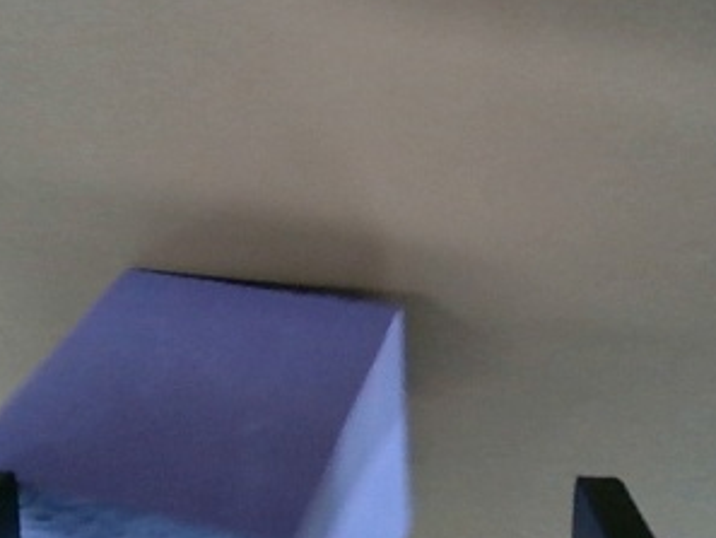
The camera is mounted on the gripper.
Query: Checking: how far is the point at (611,119) from my camera right now? Reply in plain English.
Result: Depth: 16.4 cm.
Query: From the camera, how far is the point at (447,71)? Reply in plain English.
Result: The point at (447,71) sits about 16.3 cm away.
Query: In this picture, how far from the camera is the point at (345,39)? Reply in plain English.
Result: 16.2 cm, roughly.
Query: What's the distance from my viewpoint to the point at (427,13)? Reply in plain English.
Result: The camera is 15.8 cm from the point at (427,13).
Query: i need the depth for the point at (681,457)
Reply in plain English.
Result: The point at (681,457) sits about 20.3 cm away.
